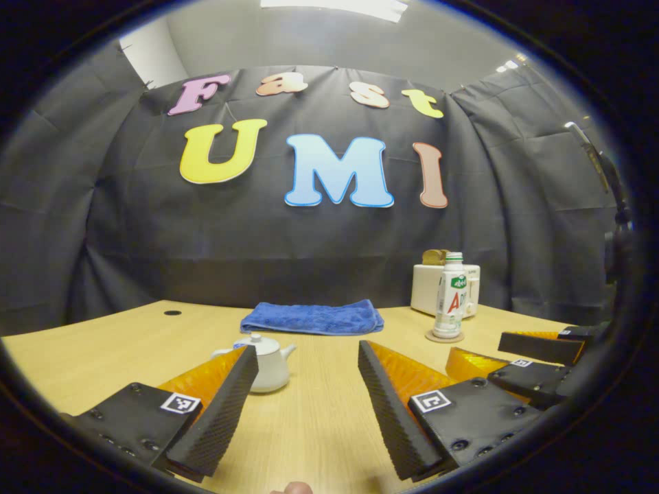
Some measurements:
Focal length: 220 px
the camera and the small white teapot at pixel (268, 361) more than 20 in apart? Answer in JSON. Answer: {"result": false}
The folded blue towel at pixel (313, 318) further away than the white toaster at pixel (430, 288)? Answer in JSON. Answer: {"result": false}
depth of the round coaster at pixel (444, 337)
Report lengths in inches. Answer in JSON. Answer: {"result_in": 15.5}
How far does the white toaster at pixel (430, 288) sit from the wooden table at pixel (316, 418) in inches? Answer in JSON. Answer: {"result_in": 21.1}
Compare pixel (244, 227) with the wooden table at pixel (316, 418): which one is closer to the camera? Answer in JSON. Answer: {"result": "wooden table at pixel (316, 418)"}
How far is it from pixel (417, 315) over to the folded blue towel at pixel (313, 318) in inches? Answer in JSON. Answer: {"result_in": 13.0}
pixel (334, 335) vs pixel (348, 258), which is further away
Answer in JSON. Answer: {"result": "pixel (348, 258)"}
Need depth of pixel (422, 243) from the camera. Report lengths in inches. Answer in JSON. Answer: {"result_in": 29.7}
